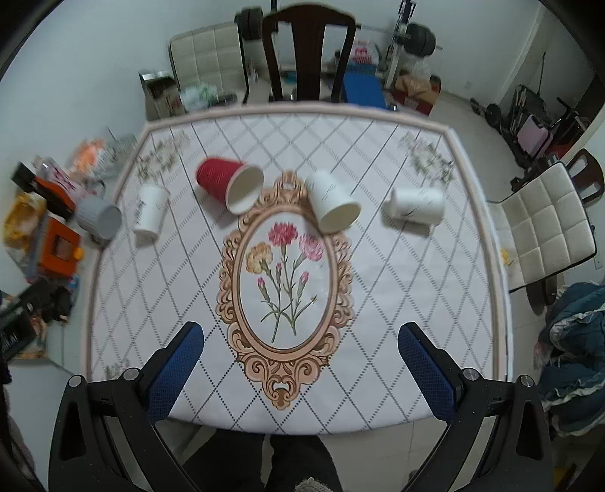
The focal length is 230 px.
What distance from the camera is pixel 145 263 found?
0.38m

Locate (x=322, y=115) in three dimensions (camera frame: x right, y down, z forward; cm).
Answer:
(5.3, -35.0, 50.1)

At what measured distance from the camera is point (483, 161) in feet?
4.83

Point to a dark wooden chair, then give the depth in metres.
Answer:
(307, 57), 0.802 metres

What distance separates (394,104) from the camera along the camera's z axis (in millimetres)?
1596

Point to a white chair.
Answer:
[549, 231]

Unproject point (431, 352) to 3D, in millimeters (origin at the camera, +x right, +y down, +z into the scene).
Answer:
(55, 40, 81)

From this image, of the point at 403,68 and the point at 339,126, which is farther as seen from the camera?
the point at 403,68

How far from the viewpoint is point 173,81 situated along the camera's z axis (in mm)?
696

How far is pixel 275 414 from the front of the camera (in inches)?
11.76

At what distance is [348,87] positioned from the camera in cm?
130.9

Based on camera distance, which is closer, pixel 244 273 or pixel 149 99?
pixel 244 273

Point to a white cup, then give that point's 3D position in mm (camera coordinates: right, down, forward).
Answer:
(333, 205), at (48, -76, 338)

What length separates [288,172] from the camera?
0.44m

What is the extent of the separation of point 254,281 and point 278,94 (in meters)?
1.08

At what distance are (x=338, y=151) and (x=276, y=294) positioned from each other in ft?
1.06

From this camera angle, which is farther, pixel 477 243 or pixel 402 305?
pixel 477 243

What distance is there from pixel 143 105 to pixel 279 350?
1.18 metres

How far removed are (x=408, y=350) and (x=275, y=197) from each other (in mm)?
372

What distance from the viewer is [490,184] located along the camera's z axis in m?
1.39

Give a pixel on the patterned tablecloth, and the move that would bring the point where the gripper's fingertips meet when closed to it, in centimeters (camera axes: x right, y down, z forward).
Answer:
[379, 303], offset (12.5, 3.8, 22.8)

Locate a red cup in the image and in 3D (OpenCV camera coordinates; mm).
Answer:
(227, 183), at (-113, -114, 337)
